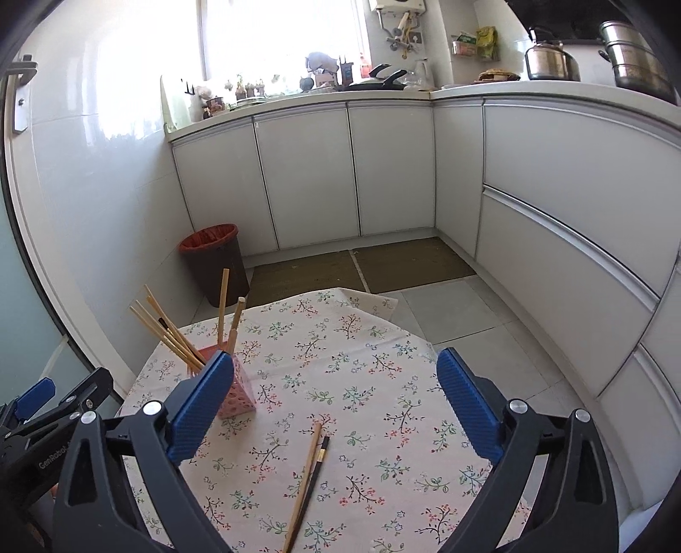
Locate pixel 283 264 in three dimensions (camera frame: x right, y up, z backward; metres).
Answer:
(-0.266, 0.083, -1.301)

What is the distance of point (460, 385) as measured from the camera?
3.44 inches

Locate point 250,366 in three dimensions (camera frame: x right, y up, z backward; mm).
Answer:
(-158, -157, -451)

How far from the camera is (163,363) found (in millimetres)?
465

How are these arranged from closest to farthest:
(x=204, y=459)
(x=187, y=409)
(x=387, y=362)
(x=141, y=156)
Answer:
(x=187, y=409)
(x=204, y=459)
(x=387, y=362)
(x=141, y=156)

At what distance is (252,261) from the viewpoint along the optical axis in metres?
1.291

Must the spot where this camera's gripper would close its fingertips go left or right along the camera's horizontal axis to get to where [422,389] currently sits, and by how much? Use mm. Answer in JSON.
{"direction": "right", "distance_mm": 133}

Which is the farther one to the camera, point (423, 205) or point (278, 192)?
point (423, 205)

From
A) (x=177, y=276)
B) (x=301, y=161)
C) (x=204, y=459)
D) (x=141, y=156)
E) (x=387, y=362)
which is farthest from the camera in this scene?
(x=301, y=161)

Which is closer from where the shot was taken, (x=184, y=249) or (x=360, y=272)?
(x=184, y=249)

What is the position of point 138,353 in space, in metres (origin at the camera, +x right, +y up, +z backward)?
(-0.600, -0.218, -0.609)

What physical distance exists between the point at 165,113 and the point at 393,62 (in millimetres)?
1372

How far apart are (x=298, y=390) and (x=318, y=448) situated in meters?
0.110

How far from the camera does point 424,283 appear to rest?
1.044 metres

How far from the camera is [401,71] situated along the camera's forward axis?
0.810m

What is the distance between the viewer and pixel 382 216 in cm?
124.1

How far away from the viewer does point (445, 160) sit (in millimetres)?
1015

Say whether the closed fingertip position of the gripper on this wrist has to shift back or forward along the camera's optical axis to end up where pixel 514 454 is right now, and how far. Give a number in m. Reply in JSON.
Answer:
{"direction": "back", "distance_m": 0.083}

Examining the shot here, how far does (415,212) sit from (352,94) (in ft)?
2.142

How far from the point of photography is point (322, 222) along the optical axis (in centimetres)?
122.2

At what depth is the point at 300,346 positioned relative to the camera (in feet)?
1.573

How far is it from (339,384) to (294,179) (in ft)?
3.082

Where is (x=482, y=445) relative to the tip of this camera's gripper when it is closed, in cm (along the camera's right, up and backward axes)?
(4.7, -1.7, 6.6)

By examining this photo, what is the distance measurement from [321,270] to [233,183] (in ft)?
1.883

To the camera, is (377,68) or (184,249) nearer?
(184,249)

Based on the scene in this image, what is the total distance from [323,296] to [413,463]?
0.392m

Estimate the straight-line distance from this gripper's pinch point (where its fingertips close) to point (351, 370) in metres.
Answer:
0.317
